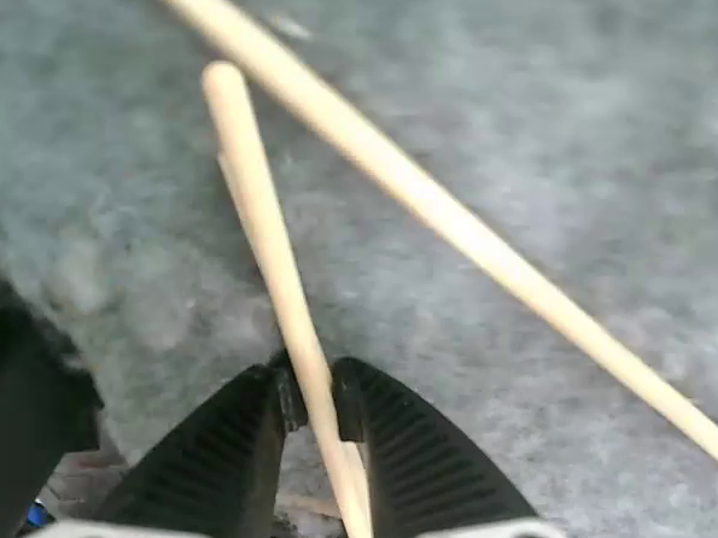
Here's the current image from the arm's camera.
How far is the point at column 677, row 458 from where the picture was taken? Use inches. That's 5.2 in.
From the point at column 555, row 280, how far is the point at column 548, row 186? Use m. roughly 0.021 m
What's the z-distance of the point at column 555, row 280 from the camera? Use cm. 10.9 cm from the camera.
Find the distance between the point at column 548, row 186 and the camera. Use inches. Estimated at 3.9 in.
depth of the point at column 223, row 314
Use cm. 12.4 cm or so.
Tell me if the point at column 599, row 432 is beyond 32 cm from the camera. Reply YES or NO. NO
